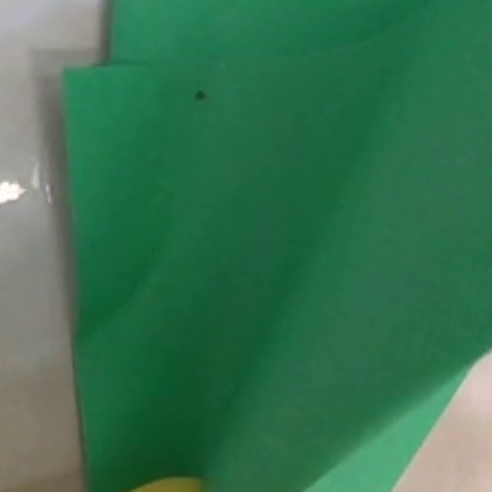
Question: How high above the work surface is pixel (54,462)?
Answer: 0.000 m

